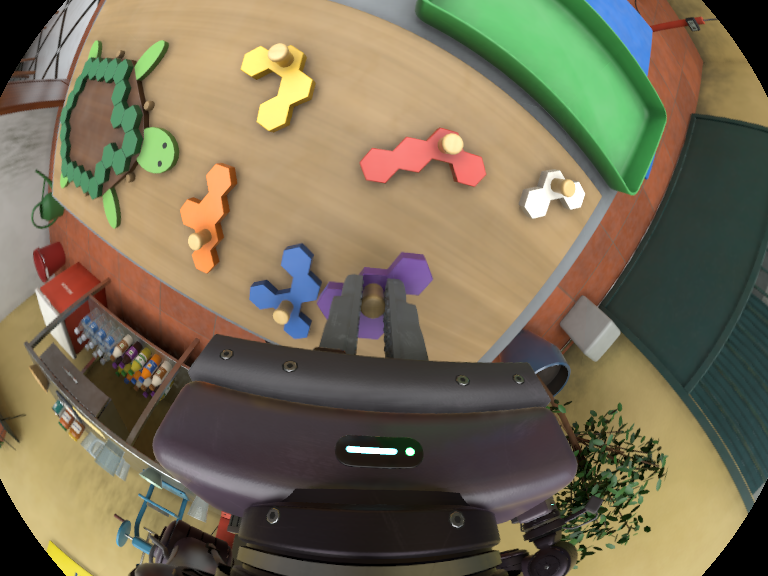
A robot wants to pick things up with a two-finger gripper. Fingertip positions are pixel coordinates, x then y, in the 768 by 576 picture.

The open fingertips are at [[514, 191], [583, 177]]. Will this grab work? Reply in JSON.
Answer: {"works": true}

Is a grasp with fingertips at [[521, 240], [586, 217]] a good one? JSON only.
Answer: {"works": false, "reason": "misses"}

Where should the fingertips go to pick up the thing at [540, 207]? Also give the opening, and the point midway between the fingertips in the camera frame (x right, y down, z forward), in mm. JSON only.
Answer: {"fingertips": [[549, 158], [555, 214]], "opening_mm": 52, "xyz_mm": [148, -88, 180]}

